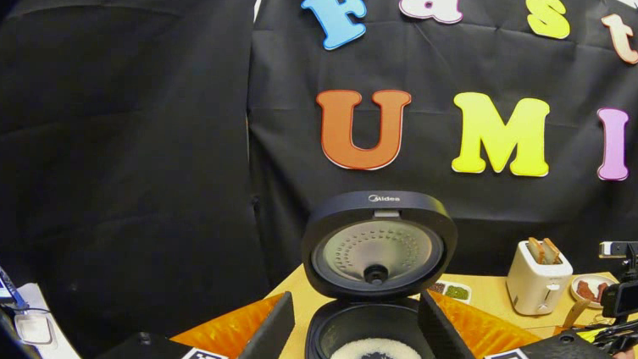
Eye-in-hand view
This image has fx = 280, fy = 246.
Could you check which is nearer to the camera, the spot at pixel (361, 276) or the spot at pixel (190, 312)? Answer: spot at pixel (361, 276)
Quick one: depth of the spot at pixel (202, 11) (inches)? Round it. Number only. Answer: 27
So how far away from us is the spot at pixel (349, 194) in this picture (inches)? Round it. Number only. Answer: 13
